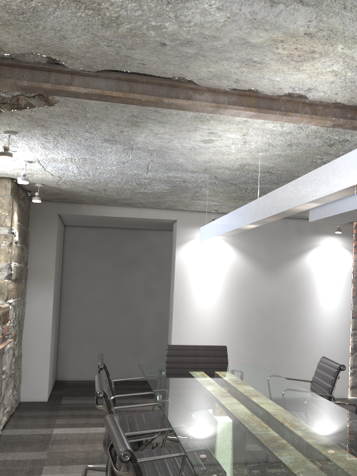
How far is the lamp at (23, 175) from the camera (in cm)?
429.6
